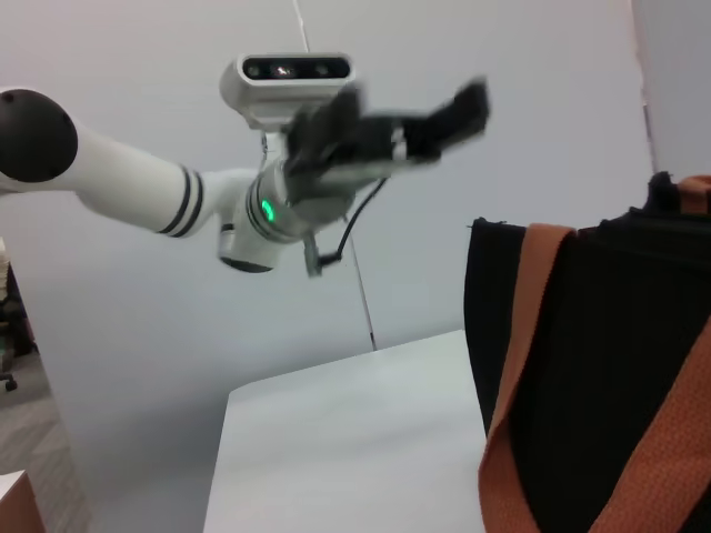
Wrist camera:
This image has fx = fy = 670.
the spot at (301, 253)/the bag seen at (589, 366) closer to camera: bag seen at (589, 366)
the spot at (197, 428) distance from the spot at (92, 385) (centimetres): 13.5
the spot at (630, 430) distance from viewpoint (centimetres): 26.3
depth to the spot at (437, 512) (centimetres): 45.6
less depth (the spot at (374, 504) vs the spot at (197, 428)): spot at (374, 504)
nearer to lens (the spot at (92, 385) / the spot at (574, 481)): spot at (574, 481)
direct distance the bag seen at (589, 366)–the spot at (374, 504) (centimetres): 25.1
